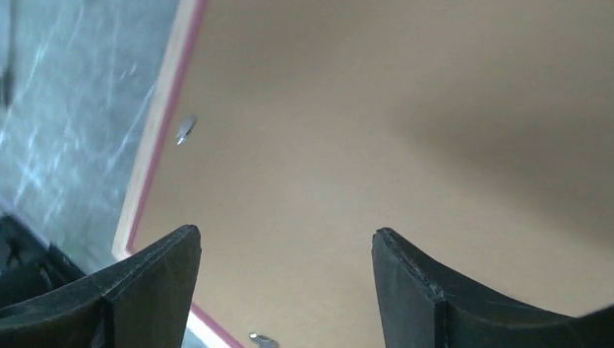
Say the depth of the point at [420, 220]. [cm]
23.0 centimeters.
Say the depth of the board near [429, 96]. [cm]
22.2 centimeters.
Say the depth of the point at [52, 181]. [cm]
41.3 centimeters.
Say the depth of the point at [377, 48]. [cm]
23.3 centimeters.
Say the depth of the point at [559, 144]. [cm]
19.6 centimeters.
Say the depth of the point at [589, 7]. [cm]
18.3 centimeters.
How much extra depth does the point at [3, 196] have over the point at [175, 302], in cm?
34.7 centimeters.
